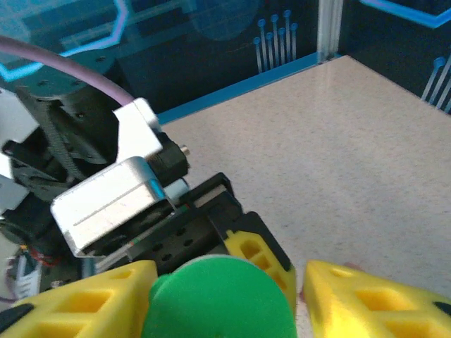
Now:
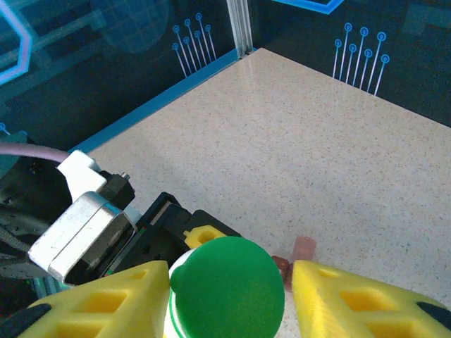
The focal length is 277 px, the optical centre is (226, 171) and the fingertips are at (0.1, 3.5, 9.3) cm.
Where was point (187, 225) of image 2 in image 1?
[234, 225]
